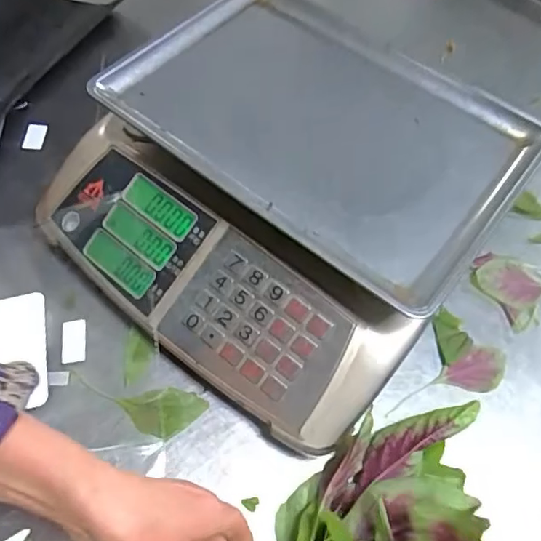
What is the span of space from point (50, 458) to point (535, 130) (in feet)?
1.491

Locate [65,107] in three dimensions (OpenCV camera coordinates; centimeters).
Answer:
(-23.0, -18.2, 58.6)

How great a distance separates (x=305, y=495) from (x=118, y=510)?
6.81 inches

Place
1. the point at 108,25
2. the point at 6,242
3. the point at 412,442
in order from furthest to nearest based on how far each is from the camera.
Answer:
the point at 108,25 → the point at 6,242 → the point at 412,442

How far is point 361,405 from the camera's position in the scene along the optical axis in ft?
1.368

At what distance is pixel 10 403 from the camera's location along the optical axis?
0.273 metres

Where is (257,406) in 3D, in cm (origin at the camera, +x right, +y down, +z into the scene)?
(-1.1, 10.4, 41.9)

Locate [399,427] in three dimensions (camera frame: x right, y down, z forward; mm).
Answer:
(101, 123, 439)

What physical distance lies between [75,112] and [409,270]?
40.6 cm

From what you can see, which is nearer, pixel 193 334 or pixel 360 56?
pixel 193 334

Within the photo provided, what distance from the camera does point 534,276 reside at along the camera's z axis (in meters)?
0.546

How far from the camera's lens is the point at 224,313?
1.420ft

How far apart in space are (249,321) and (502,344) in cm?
24.2

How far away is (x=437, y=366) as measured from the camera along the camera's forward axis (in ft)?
1.601

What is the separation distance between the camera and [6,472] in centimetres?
27.5

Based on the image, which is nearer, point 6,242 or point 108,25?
point 6,242

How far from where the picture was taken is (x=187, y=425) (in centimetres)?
43.2

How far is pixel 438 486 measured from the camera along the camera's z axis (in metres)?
0.389

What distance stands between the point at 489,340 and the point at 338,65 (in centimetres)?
28.7

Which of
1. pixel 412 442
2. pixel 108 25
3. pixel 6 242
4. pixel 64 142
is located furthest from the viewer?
pixel 108 25

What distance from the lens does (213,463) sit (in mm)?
423

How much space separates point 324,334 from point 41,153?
36.6 centimetres

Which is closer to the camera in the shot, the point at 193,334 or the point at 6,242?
the point at 193,334
